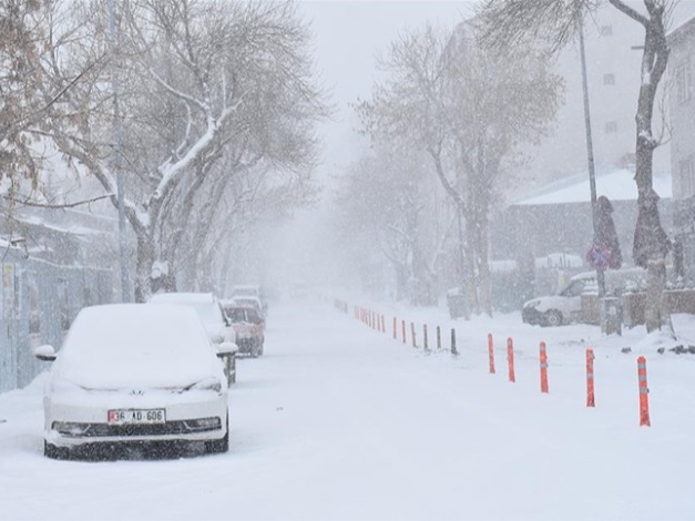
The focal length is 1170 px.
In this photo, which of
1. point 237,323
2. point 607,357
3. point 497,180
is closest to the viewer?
point 607,357

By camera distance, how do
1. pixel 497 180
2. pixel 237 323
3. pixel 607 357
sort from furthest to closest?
pixel 497 180
pixel 237 323
pixel 607 357

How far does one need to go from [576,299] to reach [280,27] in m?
16.6

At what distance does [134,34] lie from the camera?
2986 cm

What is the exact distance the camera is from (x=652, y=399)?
16.3 metres

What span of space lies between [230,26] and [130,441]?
21.0 m

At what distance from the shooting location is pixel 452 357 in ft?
89.1

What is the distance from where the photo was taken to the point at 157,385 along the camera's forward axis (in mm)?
10976

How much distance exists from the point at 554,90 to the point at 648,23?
19.7 metres

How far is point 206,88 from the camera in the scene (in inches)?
1174

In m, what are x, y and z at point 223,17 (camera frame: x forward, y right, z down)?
(30.80, -3.29, -6.44)

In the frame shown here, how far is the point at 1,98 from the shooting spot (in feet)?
36.1

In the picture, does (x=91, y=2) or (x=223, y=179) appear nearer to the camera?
(x=91, y=2)

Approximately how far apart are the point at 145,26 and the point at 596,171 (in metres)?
41.1

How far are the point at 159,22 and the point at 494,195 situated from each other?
40.6 meters

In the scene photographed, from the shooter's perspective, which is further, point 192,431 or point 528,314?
point 528,314

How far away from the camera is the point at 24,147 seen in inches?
424

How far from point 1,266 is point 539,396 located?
30.7 feet

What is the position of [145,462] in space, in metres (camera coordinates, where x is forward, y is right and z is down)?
(10.66, -1.85, 1.86)

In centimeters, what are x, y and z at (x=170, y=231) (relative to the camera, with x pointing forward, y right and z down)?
(4033, -615, -102)

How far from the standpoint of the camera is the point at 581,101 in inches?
2920

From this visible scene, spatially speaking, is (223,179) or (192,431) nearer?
(192,431)

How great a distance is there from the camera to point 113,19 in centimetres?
2737
